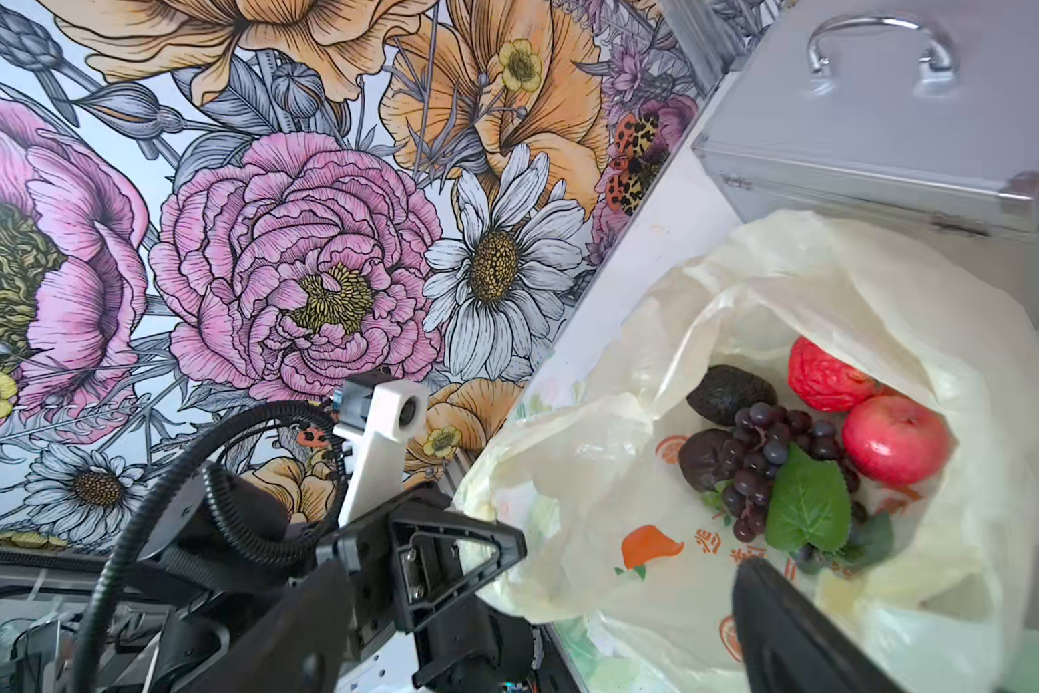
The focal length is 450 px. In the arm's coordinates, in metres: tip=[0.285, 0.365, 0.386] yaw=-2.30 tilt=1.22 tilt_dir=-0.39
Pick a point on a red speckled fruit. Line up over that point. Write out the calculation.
Red speckled fruit: pixel (828, 383)
Going straight down, the gripper lands at: (831, 632)
Offset right in the picture: about 0.028 m
Offset up in the picture: about 0.165 m
Picture right, in the arm's axes = (cos(yaw), sin(yaw)) = (cos(-2.30), sin(-2.30)) = (-0.666, -0.746)
Picture up, in the arm's axes = (-sin(yaw), cos(yaw)) = (0.746, -0.666)
Move = offset right * picture right + offset up * picture up = 0.028 * (-0.666, -0.746) + 0.165 * (0.746, -0.666) = (0.104, -0.131) m
New position = tip + move = (0.285, 0.365) + (0.104, -0.131) = (0.389, 0.234) m
Length of the move = sqrt(0.104^2 + (-0.131)^2) = 0.167 m
Lined up before moving (within 0.02 m)? 0.167 >= 0.02, so no
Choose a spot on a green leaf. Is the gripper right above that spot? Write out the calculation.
Green leaf: pixel (810, 508)
Going straight down, the gripper lands at: (831, 632)
Offset right in the picture: about -0.012 m
Offset up in the picture: about 0.076 m
Picture right, in the arm's axes = (cos(yaw), sin(yaw)) = (cos(-2.30), sin(-2.30)) = (-0.666, -0.746)
Picture up, in the arm's axes = (-sin(yaw), cos(yaw)) = (0.746, -0.666)
Move = offset right * picture right + offset up * picture up = -0.012 * (-0.666, -0.746) + 0.076 * (0.746, -0.666) = (0.065, -0.042) m
New position = tip + move = (0.285, 0.365) + (0.065, -0.042) = (0.350, 0.323) m
Length of the move = sqrt(0.065^2 + (-0.042)^2) = 0.077 m
Lined up (within 0.02 m)? 0.077 >= 0.02, so no
